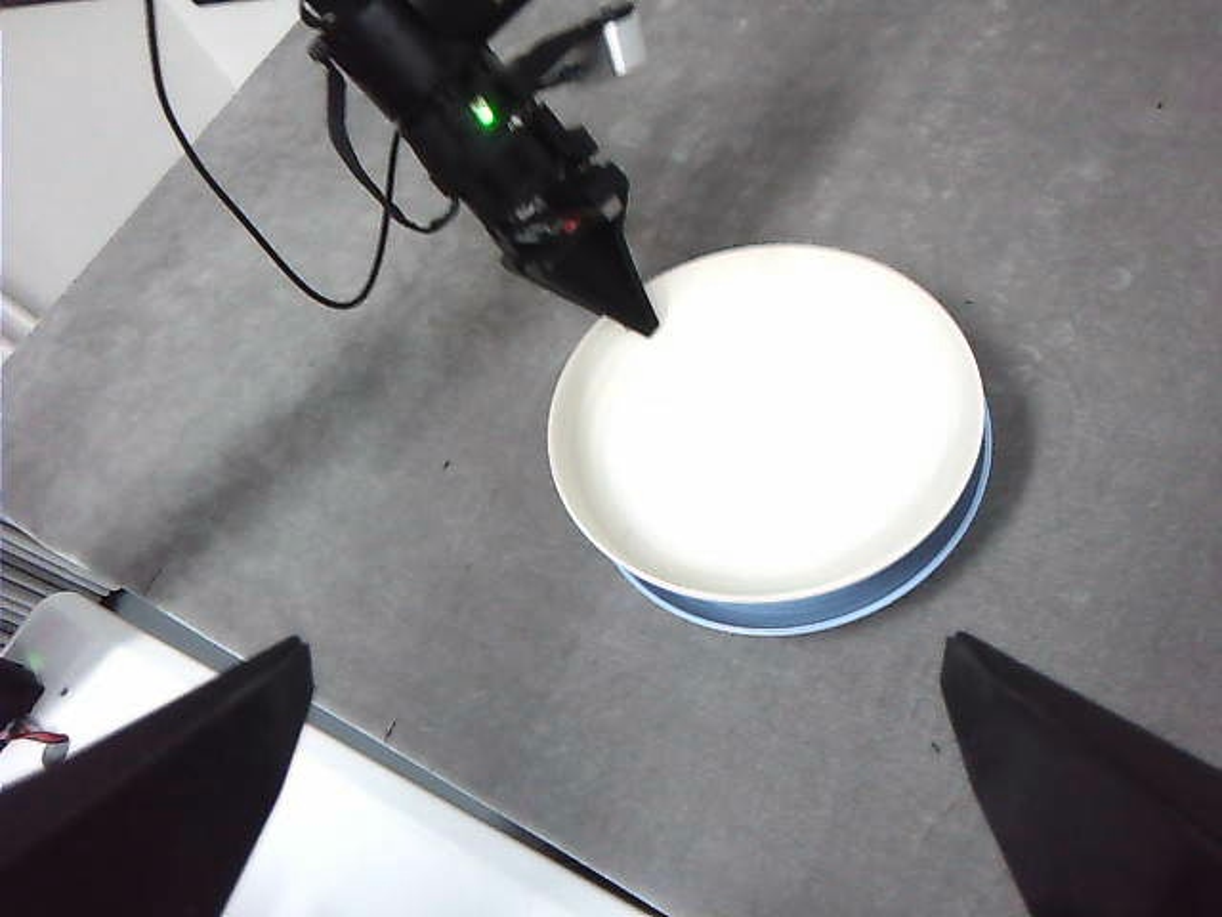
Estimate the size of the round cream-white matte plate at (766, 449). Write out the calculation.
Real size ≈ 20.7 cm
Edge pixels: (548, 423), (982, 423)
Apparent size = 982 − 548 = 434 px
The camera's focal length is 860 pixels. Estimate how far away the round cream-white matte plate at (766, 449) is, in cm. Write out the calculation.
Distance from the camera = focal length × real size / apparent size = 860 × 20.7 / 434 = 41.0 cm
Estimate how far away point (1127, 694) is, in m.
0.350
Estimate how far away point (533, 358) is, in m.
0.539
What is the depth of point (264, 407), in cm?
60.0
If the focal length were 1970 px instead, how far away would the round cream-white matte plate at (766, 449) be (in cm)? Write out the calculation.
Distance from the camera = focal length × real size / apparent size = 1970 × 20.7 / 434 = 94.0 cm
